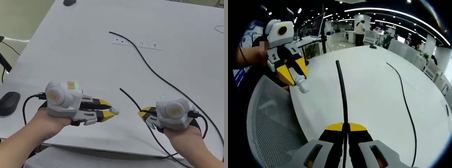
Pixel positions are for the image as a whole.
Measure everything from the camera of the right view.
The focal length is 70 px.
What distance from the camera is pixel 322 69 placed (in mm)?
421

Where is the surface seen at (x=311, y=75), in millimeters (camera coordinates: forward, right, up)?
(384, -179, 66)

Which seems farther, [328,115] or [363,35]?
[363,35]

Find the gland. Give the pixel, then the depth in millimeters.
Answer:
(302,85), 117 millimeters

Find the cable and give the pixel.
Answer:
(342, 91)

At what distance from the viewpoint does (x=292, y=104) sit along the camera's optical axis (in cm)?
26.9

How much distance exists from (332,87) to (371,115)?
0.191m

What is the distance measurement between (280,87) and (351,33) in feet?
14.630

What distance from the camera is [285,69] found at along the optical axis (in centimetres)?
10.4

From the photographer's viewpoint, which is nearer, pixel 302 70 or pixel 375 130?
pixel 302 70

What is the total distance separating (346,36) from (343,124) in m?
4.939

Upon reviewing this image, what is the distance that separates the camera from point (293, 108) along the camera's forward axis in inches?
10.02

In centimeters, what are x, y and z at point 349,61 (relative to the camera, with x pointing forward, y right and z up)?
(49.4, 4.5, 18.0)

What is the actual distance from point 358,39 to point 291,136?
3.900m

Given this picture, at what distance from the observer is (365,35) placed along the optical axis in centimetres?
241.7

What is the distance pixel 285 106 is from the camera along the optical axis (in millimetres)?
224

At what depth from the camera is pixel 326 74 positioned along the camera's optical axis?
38.9 cm

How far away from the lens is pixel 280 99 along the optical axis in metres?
0.221
